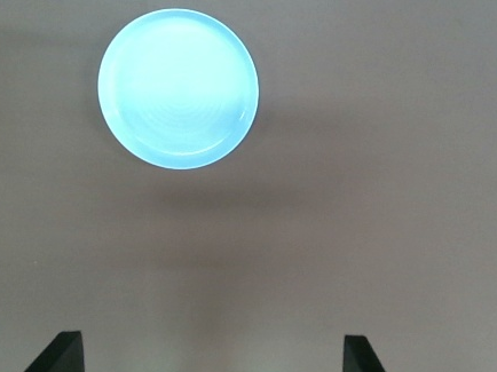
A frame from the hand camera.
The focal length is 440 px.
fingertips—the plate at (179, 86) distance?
41.2 cm in a straight line.
